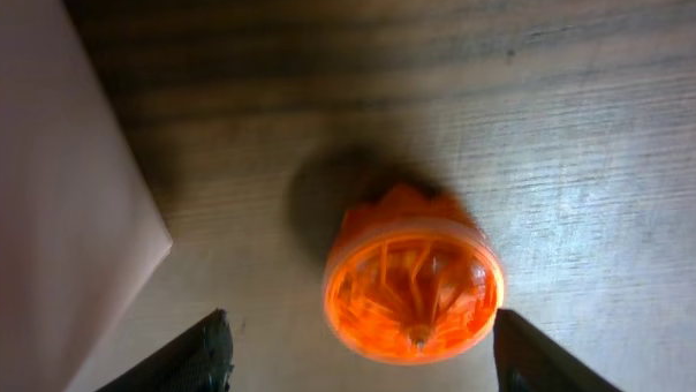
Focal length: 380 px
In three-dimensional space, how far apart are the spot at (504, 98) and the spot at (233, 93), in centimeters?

Approximately 7.4 cm.

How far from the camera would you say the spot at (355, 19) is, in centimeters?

Looks like 9.2 cm.

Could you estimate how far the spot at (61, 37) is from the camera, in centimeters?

The spot at (61, 37) sits about 9.0 cm away.

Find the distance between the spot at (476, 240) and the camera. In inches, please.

Roughly 3.8 in from the viewpoint.

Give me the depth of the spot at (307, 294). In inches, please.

The camera is 5.4 in from the spot at (307, 294).

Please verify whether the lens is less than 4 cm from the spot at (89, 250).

Nope.

